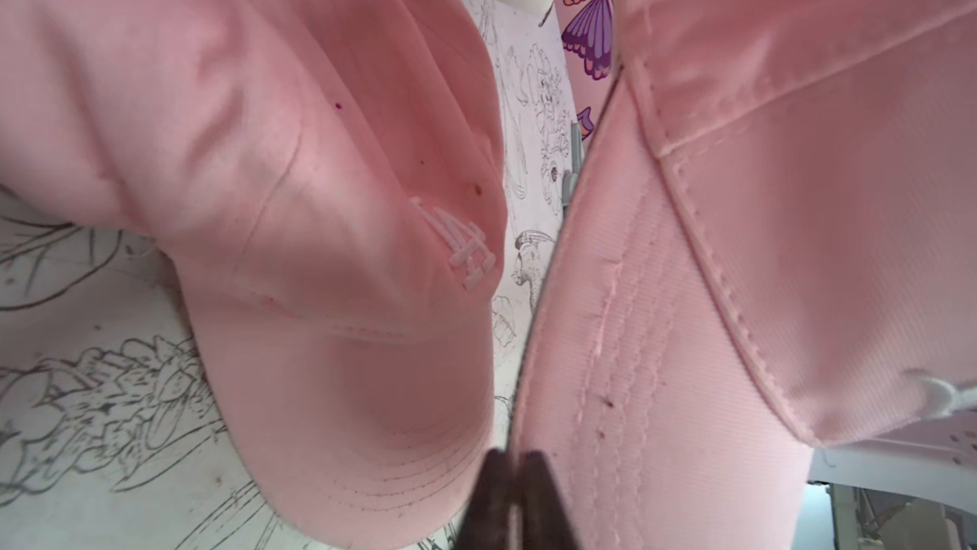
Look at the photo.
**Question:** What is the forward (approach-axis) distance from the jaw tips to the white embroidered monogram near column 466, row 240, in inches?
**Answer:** Around 3.5 in to go.

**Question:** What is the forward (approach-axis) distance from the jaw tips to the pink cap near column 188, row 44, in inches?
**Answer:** Around 1.1 in to go.

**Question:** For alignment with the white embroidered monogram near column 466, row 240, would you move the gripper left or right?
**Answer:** left

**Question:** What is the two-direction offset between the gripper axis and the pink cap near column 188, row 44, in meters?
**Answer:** Move 0.062 m left and 0.077 m up.

